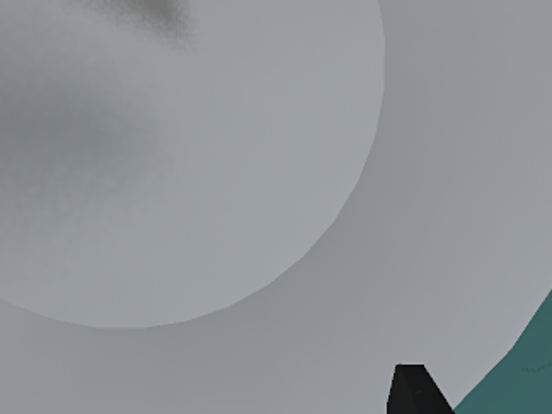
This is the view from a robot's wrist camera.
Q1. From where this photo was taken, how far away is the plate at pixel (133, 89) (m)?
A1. 0.193 meters

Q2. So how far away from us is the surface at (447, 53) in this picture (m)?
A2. 0.187 meters

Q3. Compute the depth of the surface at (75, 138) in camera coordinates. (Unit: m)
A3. 0.195 meters

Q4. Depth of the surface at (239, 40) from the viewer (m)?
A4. 0.190 meters

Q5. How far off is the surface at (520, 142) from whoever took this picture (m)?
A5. 0.189 meters

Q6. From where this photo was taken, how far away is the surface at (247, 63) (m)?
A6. 0.191 meters

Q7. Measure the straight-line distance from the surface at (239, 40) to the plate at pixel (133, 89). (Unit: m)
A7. 0.032 meters

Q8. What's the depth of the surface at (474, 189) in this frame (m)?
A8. 0.192 meters

